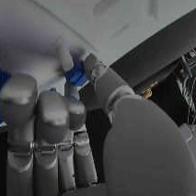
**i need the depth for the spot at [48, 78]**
12.9cm

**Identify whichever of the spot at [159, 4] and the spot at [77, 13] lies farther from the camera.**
the spot at [159, 4]

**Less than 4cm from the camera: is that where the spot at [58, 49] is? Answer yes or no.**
no

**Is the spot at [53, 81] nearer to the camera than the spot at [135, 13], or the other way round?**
the spot at [135, 13]

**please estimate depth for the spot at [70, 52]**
11.2cm

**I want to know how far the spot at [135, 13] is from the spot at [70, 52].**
6.5cm

